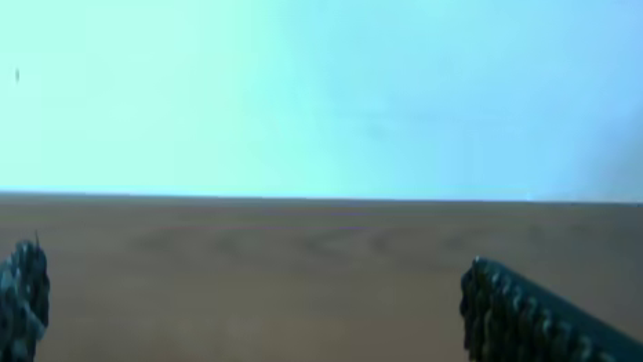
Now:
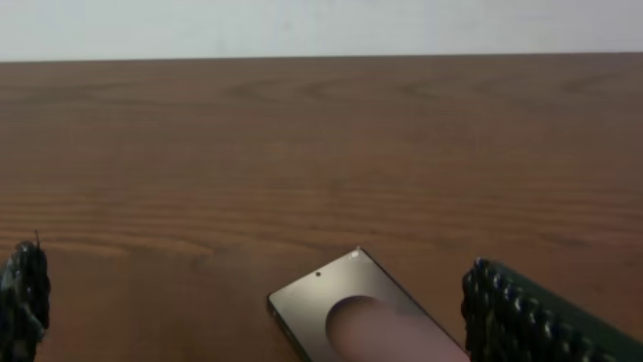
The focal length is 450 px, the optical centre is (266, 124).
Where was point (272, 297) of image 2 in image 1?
out of view
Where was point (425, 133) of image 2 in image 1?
[326, 293]
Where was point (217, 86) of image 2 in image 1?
[132, 222]
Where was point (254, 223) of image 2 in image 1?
out of view
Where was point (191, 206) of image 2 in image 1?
out of view
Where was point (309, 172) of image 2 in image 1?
[215, 343]
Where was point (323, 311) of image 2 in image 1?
out of view
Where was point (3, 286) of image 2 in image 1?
on the gripper
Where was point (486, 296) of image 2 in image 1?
on the gripper
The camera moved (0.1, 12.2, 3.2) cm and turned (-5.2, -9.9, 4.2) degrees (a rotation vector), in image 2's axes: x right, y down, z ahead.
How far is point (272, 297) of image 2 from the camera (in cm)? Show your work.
Same point in image 1: out of view, so can't triangulate
Estimated depth ≈ 27.8 cm
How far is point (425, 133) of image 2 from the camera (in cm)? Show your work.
Same point in image 1: (326, 293)
Lens distortion: small
With the camera's turn undone = (326, 293) rotated by (5.2, 9.9, -4.2) degrees = (416, 246)
Parallax in y = 246 - 133 = 113 px
Pixels from centre = 246 - 124 = 122 px
Depth = (focal length · move down - pixels from centre · move ahead) / parallax = (450 · 12.2 - 122 · 3.2) / 113 = (5490 - 390.4) / 113 = 5099.6 / 113 = 45.1 cm
